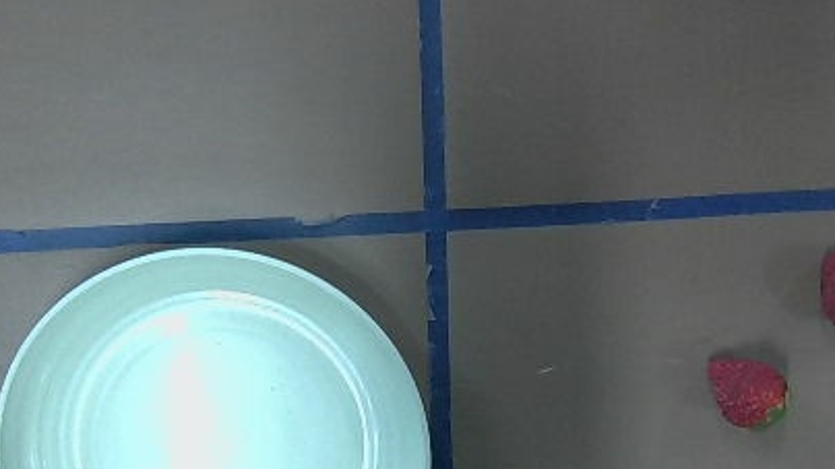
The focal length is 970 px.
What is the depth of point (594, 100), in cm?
43.0
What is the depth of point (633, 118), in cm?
43.2
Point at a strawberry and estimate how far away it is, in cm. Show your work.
Position in the image: (749, 387)
Edge pixels: (714, 393), (788, 393)
Size in pixels = 788 - 714 = 74 px
True size: about 3.2 cm
Distance from the camera = focal length * true size / size in pixels = 970 * 3.2 / 74 = 41.9 cm
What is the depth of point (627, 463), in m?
0.473
